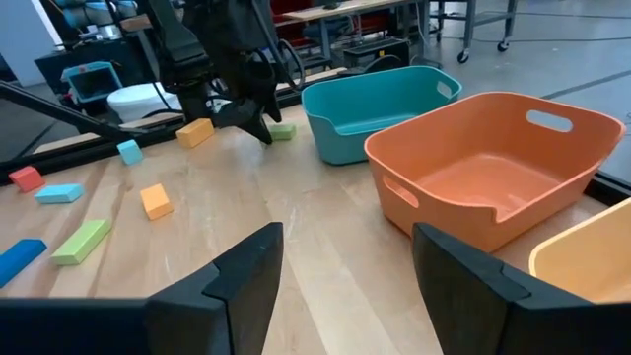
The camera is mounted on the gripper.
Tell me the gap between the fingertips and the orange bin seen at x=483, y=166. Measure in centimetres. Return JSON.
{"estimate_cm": 33.6}
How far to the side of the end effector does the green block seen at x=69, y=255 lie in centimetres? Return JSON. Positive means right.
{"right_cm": -28.0}
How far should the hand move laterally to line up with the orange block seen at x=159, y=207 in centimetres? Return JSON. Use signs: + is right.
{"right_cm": -20.9}
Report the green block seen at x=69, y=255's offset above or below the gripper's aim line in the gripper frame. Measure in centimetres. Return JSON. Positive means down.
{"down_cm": 14.3}
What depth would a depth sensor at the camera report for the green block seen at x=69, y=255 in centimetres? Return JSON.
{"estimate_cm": 34.4}
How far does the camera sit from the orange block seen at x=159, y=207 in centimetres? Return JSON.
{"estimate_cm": 39.9}
